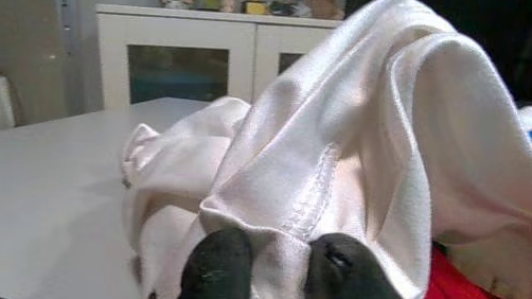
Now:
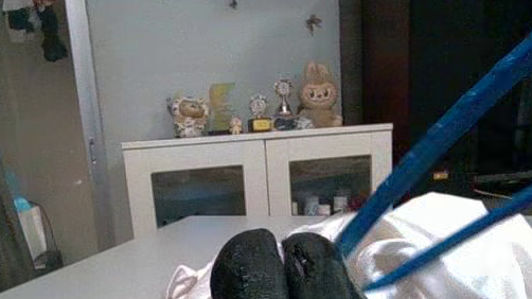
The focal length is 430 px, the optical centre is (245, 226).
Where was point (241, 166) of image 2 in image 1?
[227, 51]
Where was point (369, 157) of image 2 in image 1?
hidden
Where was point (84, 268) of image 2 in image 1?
[41, 131]
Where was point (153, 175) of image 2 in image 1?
[129, 47]
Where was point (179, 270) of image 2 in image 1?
[140, 129]
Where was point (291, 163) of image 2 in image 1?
[282, 55]
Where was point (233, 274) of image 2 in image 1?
on the gripper
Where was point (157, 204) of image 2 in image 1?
[132, 81]
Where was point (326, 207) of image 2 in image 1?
hidden
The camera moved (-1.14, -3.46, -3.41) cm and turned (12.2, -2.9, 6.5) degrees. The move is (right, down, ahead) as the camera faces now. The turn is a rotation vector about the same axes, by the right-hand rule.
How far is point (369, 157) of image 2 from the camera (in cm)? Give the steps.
Match in image 1: hidden, so can't triangulate
Depth ≈ 120.1 cm
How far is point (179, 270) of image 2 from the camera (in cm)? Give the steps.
Match in image 1: (140, 129)
Lens distortion: small
With the camera's turn undone = (140, 129) rotated by (-12.2, 2.9, -6.5) degrees = (160, 233)
Disparity in y = 233 - 270 = -37 px
Pixels from centre = 233 - 226 = 7 px
Depth = (focal length * move down - pixels from centre * move ahead) / disparity = (430 * (-3.46) - 7 * (-3.41)) / (-37) = (-1487.8 - (-23.87)) / (-37) = -1463.93 / (-37) = 39.6 cm
